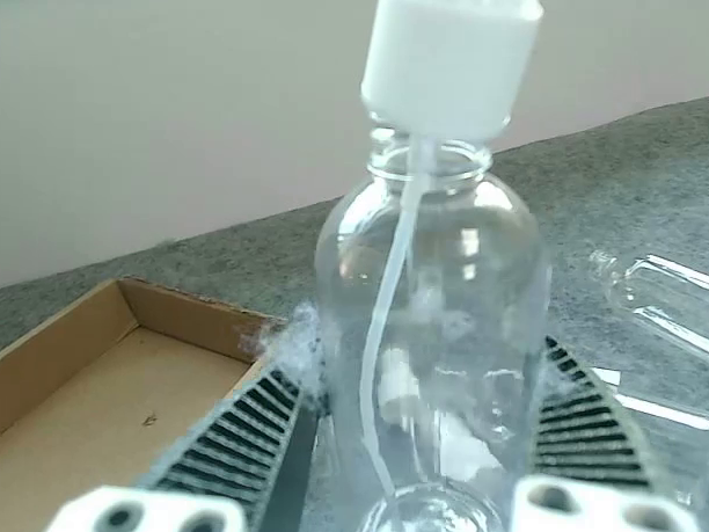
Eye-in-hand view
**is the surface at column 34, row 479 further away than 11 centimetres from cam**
Yes

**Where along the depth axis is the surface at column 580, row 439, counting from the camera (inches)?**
Looks like 3 inches.

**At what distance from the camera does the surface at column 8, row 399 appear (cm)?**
It's 29 centimetres away.

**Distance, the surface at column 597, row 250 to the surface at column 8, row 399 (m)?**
~0.37 metres

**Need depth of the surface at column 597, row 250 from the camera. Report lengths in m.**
Roughly 0.35 metres from the viewpoint.

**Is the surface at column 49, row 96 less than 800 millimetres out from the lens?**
Yes

